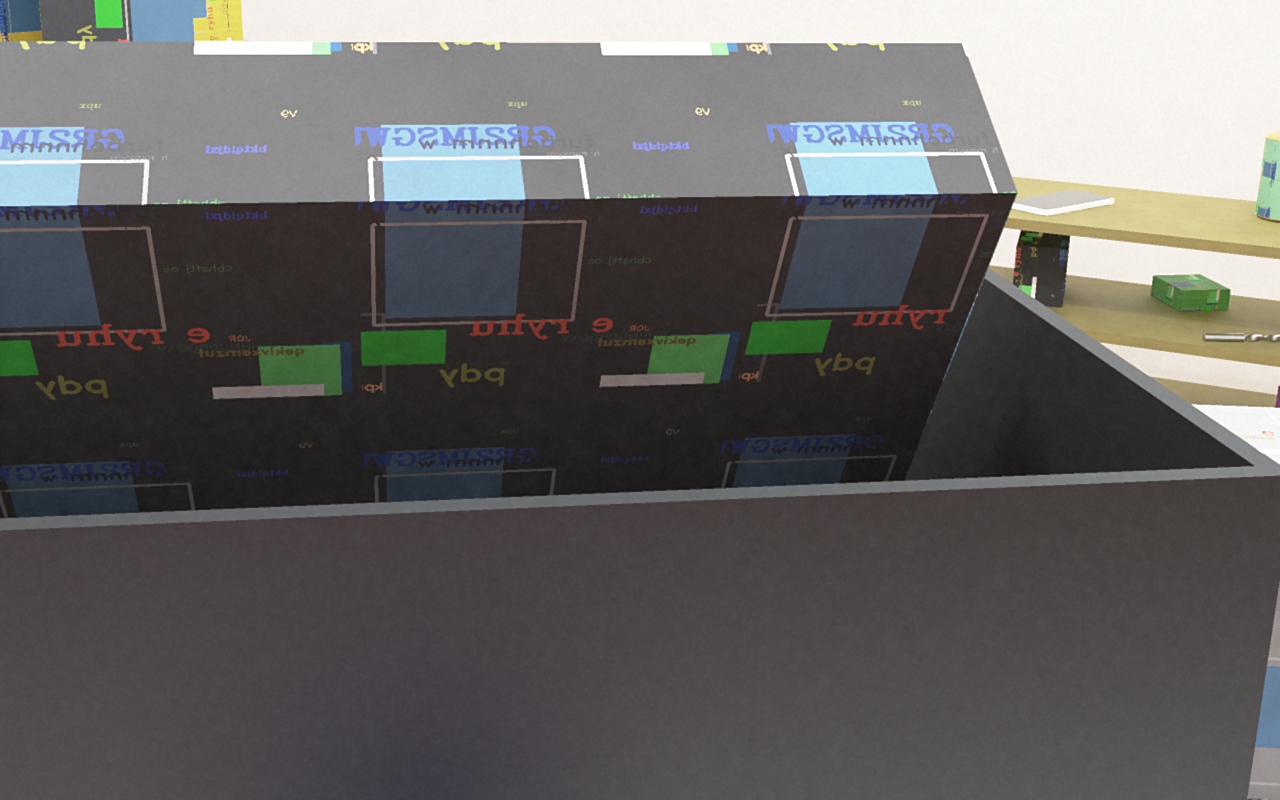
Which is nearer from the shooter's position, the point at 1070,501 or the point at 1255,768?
the point at 1070,501

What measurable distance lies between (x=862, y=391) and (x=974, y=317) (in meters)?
0.07

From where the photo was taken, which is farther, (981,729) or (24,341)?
(24,341)

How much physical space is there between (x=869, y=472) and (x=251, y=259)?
0.20 meters

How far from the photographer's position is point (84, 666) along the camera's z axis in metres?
0.34

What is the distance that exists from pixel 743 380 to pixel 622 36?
9.812 feet

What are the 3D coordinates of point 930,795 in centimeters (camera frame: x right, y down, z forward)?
(6.5, 8.9, 38.8)

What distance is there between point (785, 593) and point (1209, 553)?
0.315 feet

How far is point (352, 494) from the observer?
503 mm

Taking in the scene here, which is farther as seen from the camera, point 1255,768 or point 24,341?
point 1255,768

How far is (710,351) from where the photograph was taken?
1.549ft

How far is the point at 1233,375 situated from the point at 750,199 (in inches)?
111.31

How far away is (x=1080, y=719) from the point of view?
38.8 centimetres

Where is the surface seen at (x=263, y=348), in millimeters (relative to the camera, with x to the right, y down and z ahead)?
(-98, -13, 447)

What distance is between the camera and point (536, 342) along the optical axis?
46.0 cm

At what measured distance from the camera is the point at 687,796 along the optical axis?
37.7 centimetres

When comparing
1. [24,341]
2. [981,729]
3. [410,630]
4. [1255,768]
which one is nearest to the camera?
[410,630]

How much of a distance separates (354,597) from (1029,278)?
207.0 centimetres

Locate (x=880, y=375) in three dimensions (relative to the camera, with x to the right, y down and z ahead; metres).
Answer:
(0.068, -0.007, 0.491)

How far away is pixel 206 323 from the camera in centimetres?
43.7

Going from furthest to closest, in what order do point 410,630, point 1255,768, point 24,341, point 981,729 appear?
point 1255,768 → point 24,341 → point 981,729 → point 410,630

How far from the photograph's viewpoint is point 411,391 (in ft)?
1.54

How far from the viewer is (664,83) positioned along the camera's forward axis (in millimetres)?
448
